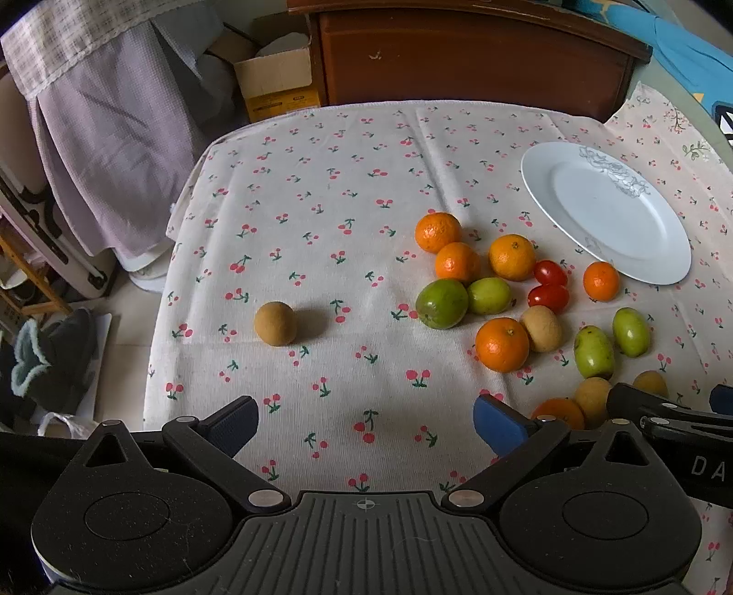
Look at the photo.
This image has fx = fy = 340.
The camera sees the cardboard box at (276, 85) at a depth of 44.1 cm.
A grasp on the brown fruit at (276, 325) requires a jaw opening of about 2.5 cm.
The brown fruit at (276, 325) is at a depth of 19.2 cm.
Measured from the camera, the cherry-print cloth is 27.3 cm away.
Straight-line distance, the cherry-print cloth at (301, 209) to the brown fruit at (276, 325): 12.4 cm.
